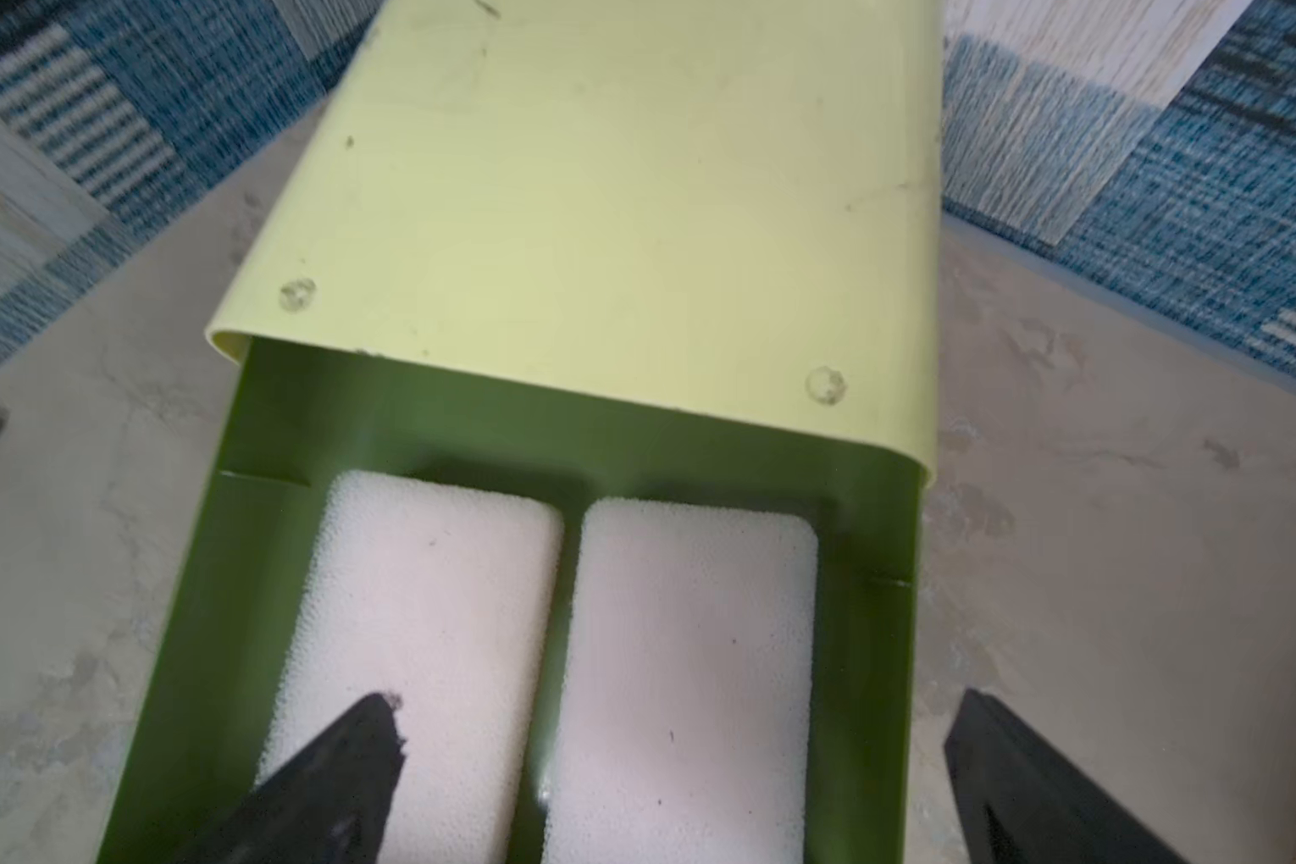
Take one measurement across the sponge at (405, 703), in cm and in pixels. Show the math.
Physical size ≈ 7.4 cm
Edge pixels: (282, 681), (527, 726)
Size in pixels = √((527 - 282)² + (726 - 681)²) = 249 px
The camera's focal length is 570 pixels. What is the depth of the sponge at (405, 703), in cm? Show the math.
Distance from the camera = focal length × physical size / size in pixels = 570 × 7.4 / 249 = 16.9 cm
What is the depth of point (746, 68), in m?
0.176
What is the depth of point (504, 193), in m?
0.162
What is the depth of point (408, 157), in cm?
16.7
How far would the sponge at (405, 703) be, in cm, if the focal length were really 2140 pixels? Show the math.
Distance from the camera = focal length × physical size / size in pixels = 2140 × 7.4 / 249 = 63.6 cm
